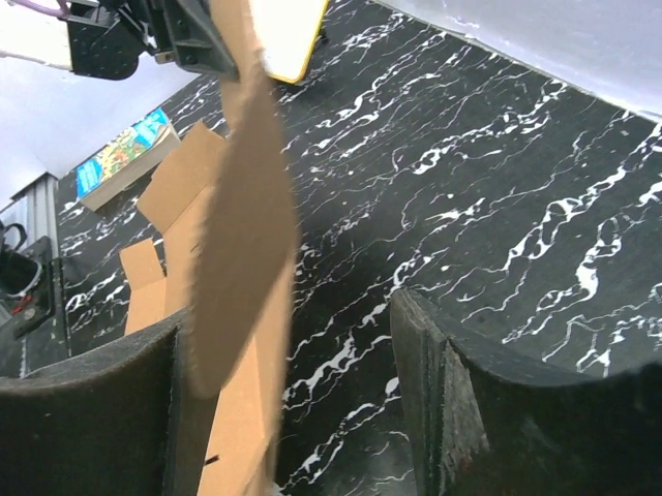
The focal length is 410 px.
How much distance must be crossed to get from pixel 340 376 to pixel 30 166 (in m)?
0.827

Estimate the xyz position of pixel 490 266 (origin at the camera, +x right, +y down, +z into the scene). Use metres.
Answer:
(0.152, 0.014, 0.388)

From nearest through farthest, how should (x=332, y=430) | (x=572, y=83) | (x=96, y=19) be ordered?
(x=332, y=430)
(x=96, y=19)
(x=572, y=83)

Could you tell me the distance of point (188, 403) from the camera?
0.340ft

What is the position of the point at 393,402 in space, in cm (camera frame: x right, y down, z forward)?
(5.4, 13.2, 35.5)

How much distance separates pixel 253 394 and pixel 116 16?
395mm

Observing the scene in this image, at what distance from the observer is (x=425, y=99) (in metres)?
0.545

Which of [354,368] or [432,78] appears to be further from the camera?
[432,78]

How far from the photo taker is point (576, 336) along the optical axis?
32.9 centimetres

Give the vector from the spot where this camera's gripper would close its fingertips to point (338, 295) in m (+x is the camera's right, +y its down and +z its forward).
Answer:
(0.015, 0.029, 0.285)

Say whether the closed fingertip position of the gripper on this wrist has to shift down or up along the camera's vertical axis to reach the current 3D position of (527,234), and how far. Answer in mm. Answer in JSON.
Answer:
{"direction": "up", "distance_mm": 34}

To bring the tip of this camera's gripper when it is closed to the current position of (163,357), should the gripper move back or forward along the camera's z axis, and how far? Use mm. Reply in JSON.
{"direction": "back", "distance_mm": 60}

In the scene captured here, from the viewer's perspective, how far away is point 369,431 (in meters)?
0.350

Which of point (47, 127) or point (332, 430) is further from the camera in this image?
point (47, 127)

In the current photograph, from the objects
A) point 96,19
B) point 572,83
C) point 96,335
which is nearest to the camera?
point 96,19

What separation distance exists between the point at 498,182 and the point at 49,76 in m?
0.810

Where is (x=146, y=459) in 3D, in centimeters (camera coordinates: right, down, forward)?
(-3.7, 4.1, 8.0)

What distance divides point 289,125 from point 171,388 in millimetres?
582

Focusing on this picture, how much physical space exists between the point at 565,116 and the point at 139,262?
57.7 centimetres

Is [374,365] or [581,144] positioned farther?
[581,144]

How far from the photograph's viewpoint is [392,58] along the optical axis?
62.3 centimetres

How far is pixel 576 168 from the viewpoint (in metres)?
0.408

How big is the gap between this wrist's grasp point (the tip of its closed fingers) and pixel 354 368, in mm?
255

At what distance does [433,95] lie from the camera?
544 mm

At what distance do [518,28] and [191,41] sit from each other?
406mm

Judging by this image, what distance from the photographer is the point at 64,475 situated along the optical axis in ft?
0.197

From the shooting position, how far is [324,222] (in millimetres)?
496
